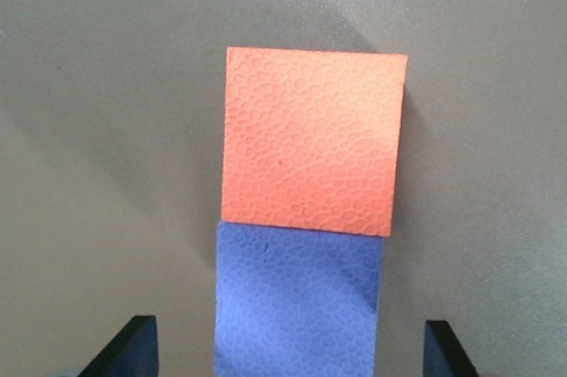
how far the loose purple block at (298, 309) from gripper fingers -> 0.014 m
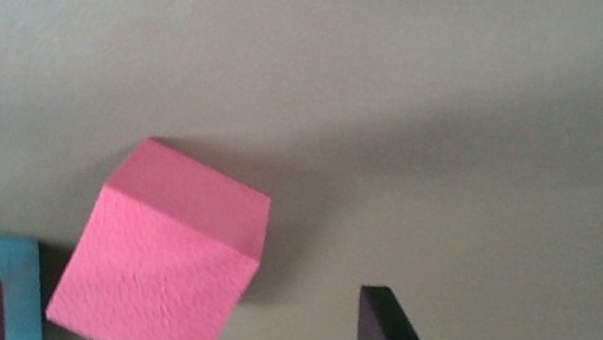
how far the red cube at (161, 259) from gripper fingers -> 0.045 m
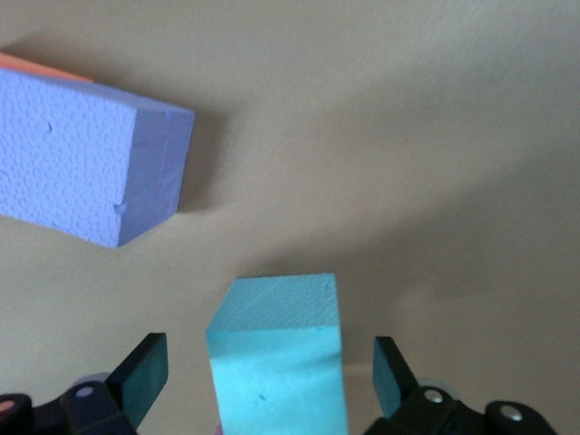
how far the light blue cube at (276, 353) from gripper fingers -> 0.015 m
